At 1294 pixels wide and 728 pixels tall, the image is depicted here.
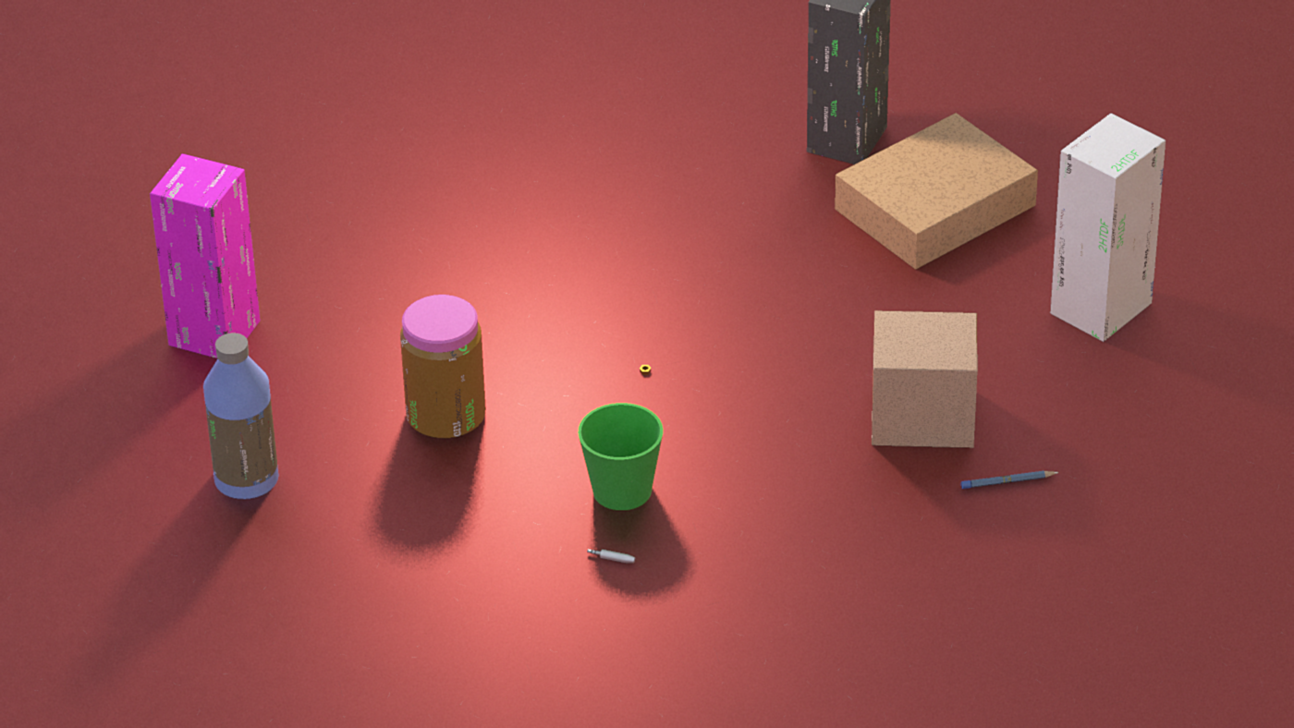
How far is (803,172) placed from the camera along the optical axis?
13.702 ft

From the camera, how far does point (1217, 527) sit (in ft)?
12.326

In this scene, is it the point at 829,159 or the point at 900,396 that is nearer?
the point at 900,396

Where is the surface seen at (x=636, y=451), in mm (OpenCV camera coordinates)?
(-10, 83, 3811)

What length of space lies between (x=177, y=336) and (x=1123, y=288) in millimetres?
939

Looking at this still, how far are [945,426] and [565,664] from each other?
0.463 meters

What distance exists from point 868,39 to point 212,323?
2.405ft

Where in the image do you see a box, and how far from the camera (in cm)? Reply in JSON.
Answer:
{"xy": [1106, 226], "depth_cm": 387.1}

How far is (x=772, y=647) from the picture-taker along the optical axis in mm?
3646

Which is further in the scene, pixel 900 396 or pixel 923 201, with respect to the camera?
pixel 923 201

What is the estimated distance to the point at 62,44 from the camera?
4369 mm

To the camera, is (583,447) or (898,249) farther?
(898,249)

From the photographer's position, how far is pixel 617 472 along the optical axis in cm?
374.5

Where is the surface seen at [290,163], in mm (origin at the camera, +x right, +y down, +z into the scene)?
(-375, -211, 4202)

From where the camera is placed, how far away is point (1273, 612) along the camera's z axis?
367.0 centimetres

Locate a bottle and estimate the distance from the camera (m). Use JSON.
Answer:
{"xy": [239, 421], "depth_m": 3.745}

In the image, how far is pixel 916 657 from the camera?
143.03 inches

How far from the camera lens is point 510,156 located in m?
4.205

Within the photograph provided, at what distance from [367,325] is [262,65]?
0.462 m
